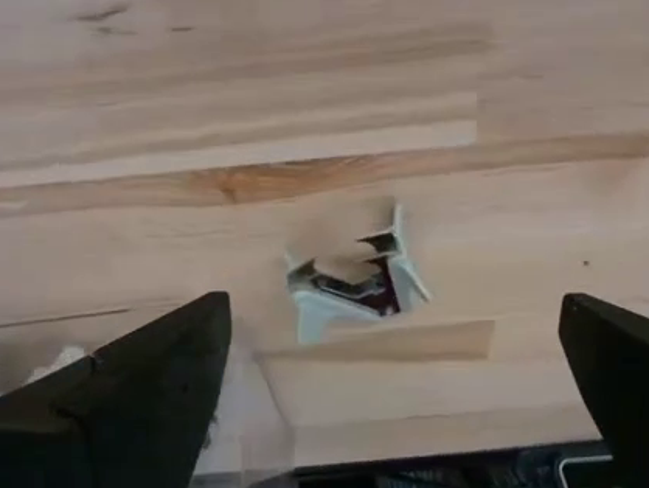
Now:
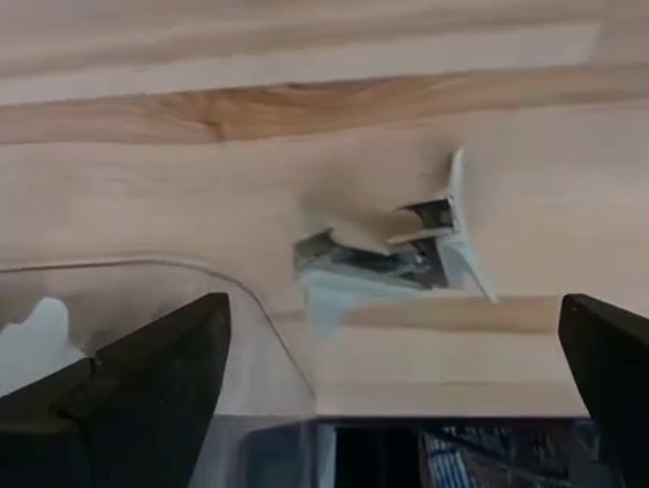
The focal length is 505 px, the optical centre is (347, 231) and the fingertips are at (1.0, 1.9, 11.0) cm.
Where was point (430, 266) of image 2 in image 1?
[384, 287]
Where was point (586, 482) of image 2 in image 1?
out of view
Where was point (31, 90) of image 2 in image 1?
[101, 170]
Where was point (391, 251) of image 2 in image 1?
[356, 278]
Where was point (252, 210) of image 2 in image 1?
[253, 256]
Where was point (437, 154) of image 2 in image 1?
[384, 208]
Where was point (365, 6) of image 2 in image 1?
[333, 112]
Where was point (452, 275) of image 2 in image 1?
[401, 295]
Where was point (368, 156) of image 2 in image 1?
[337, 210]
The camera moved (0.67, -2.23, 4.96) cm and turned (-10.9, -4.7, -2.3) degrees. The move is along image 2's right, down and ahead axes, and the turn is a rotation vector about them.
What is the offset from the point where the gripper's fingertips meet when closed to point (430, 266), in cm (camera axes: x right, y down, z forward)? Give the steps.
In image 1: (384, 287)
Lens distortion: small
With the camera's turn undone = (384, 287) rotated by (10.9, 4.7, 2.3) degrees = (426, 193)
Disparity in y = 193 - 266 = -73 px
Pixels from centre = 193 - 231 = -38 px
Depth = (focal length · move down - pixels from centre · move ahead) / disparity = (505 · (-2.23) - (-38) · 4.96) / (-73) = (-1126.15 - (-188.48)) / (-73) = -937.67 / (-73) = 12.8 cm
Right of the camera = (x - centre x) · depth / focal length = (430 - 347) · 12.8 / 505 = 2.1 cm
Down from the camera = (y - centre y) · depth / focal length = (266 - 231) · 12.8 / 505 = 0.9 cm
From the fingertips = (right, down, depth) - fingertips = (2.1, 0.9, 12.8) - (1.0, 1.9, 11.0) = (1.1, -1.0, 1.8) cm
Between the fingers? no
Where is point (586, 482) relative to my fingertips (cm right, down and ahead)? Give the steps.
In image 1: out of view, so can't triangulate
Depth ≈ 26.9 cm
Right of the camera ≈ 12.9 cm
Down from the camera ≈ 13.6 cm
From the fingertips = (right, down, depth) - fingertips = (12.9, 13.6, 26.9) - (1.0, 1.9, 11.0) = (11.9, 11.7, 15.9) cm
Between the fingers? no
